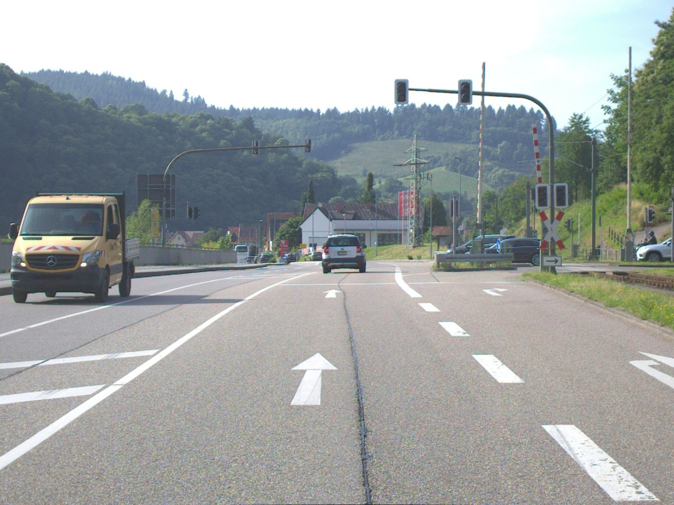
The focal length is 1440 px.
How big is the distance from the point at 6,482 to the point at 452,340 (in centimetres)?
1089

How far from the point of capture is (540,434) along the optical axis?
1039cm

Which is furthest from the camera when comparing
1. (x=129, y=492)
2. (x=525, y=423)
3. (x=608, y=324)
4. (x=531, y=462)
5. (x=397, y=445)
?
(x=608, y=324)

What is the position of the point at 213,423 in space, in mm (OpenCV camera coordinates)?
(-935, 1290, 10923)

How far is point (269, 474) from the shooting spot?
881 centimetres

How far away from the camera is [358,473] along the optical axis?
28.9ft

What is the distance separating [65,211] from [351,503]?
2663 centimetres

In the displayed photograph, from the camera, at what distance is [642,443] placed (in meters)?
9.83

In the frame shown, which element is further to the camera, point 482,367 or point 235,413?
point 482,367

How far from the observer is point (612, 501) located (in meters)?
7.89

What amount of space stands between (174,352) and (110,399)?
456 cm

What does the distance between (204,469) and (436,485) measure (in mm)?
1443

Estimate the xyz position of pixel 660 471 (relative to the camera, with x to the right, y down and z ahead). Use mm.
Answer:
(1972, 1326, 8795)

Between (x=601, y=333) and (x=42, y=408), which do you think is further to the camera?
(x=601, y=333)

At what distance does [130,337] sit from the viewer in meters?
19.2

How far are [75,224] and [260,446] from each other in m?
21.4

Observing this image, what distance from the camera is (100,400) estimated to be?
1226 centimetres

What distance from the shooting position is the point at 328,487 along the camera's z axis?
838 cm

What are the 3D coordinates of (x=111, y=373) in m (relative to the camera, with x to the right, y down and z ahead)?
(-2.26, 1.21, 14.47)

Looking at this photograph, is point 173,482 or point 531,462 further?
point 531,462

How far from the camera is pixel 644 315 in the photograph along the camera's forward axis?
73.6ft

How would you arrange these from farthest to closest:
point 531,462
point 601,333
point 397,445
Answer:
point 601,333 > point 397,445 > point 531,462

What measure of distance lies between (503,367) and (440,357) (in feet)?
4.47
